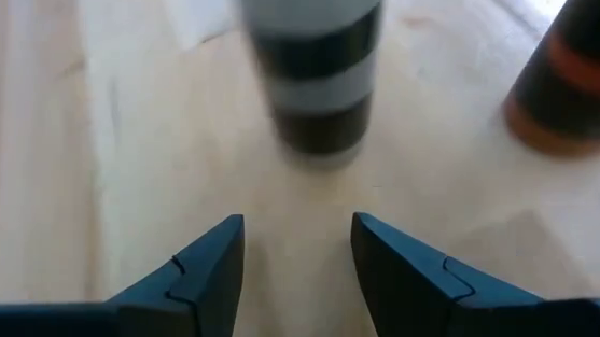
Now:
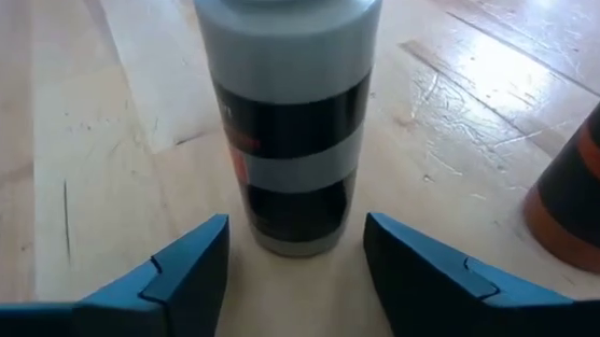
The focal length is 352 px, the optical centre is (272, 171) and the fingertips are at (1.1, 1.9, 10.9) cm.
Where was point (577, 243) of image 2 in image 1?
[547, 137]
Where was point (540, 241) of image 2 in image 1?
[515, 133]
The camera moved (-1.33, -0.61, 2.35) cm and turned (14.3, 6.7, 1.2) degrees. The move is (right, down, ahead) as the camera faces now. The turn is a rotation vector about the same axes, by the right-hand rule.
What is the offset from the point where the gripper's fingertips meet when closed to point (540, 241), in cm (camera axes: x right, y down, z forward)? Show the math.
Match in image 1: (515, 133)
Lens distortion: small
With the camera's turn undone = (515, 133) rotated by (-14.3, -6.7, -1.2) degrees = (459, 217)
Shift in x = 459 - 540 = -81 px
Pixels from centre = 459 - 272 = 187 px
Depth = (focal length * move right - pixels from centre * move ahead) / shift = (352 * (-1.33) - 187 * 2.35) / (-81) = (-468.16 - 439.45) / (-81) = -907.61 / (-81) = 11.2 cm
Right of the camera = (x - centre x) * depth / focal length = (540 - 272) * 11.2 / 352 = 8.5 cm
Down from the camera = (y - centre y) * depth / focal length = (241 - 171) * 11.2 / 352 = 2.2 cm
Offset = (right, down, depth) - fingertips = (8.5, 2.2, 11.2) - (1.1, 1.9, 10.9) = (7.4, 0.3, 0.3) cm
Between the fingers? no
